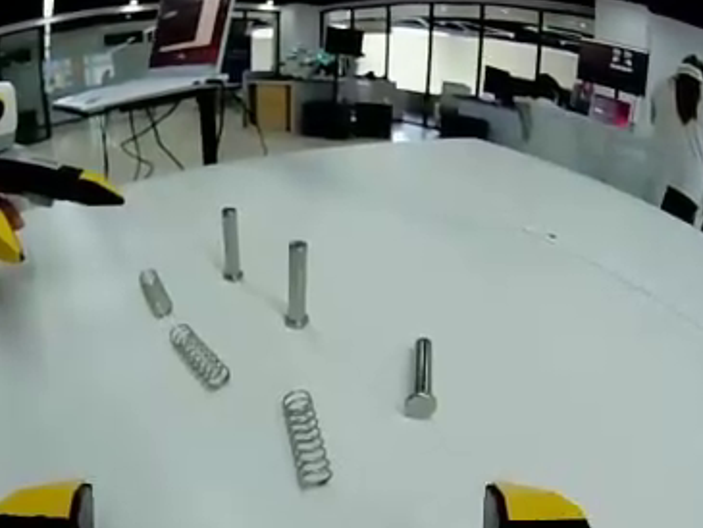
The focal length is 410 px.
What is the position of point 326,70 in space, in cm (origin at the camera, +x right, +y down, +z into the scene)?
(-21.8, -242.4, 470.5)

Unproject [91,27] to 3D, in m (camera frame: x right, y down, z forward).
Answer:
(-3.322, -3.454, 4.112)

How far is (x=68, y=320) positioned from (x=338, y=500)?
239 millimetres

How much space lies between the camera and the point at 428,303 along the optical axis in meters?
0.313

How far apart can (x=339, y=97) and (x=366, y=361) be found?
4.926 metres

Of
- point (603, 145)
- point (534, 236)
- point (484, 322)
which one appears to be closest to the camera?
point (484, 322)

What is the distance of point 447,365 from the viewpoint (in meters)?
0.249

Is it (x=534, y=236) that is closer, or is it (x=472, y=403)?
(x=472, y=403)

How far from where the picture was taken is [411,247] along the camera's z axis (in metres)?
0.408

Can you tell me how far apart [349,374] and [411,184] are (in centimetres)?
45.0

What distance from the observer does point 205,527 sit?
13.5cm

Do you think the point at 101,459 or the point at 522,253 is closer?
the point at 101,459

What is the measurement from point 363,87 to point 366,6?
166.0 cm

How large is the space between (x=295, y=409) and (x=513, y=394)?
13.2 centimetres

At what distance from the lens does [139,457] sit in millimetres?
160

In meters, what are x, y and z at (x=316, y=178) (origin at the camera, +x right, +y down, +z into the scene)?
(-0.050, -0.133, 0.619)

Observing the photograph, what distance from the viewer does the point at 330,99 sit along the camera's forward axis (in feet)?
15.361

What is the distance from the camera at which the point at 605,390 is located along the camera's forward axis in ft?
0.771

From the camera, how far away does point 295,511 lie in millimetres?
149

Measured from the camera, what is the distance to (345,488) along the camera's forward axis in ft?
0.535

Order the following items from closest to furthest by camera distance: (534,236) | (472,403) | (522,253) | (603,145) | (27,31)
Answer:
(472,403) → (522,253) → (534,236) → (603,145) → (27,31)

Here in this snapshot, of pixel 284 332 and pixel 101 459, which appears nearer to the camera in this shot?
pixel 101 459

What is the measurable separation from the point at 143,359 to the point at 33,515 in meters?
0.174
